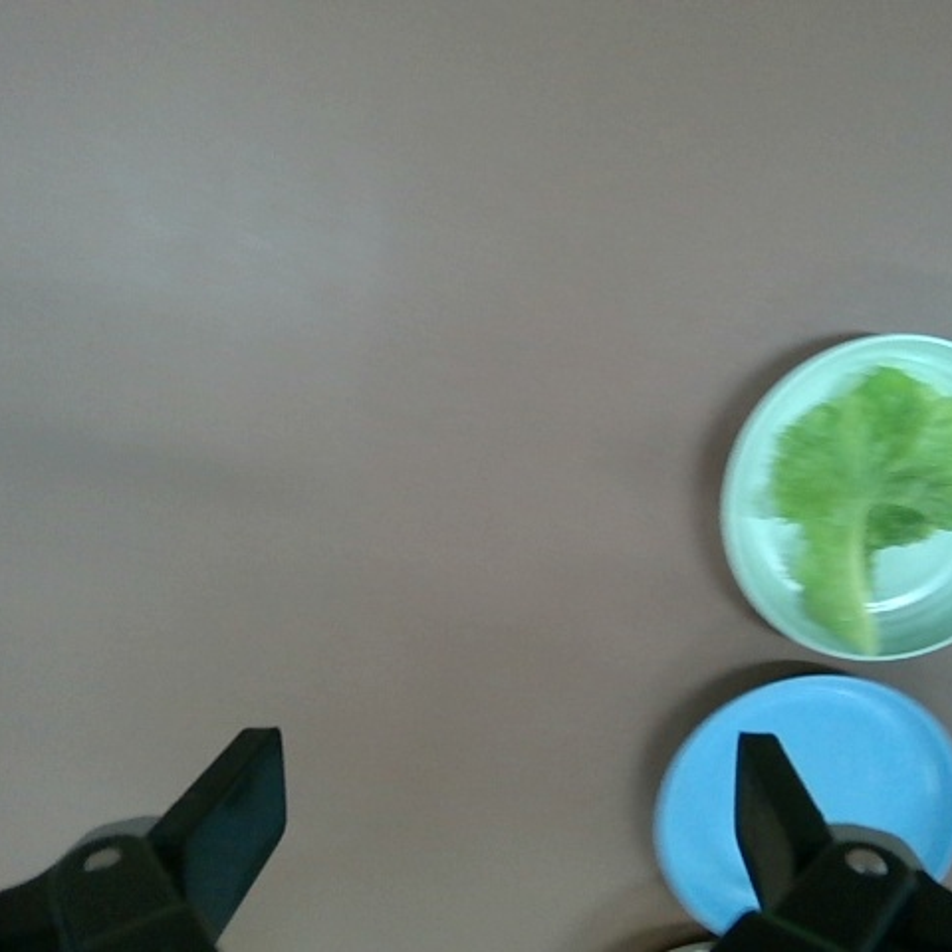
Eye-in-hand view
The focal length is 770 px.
The correct sideways move for the gripper to avoid the mint-green plate @ (941, 586) is to the left.
The position of the lettuce @ (883, 467), relative to the mint-green plate @ (941, 586) in the camera's left/right, up/down and forward/back directions, is 4.9 cm left, 7.5 cm up and 2.9 cm back.
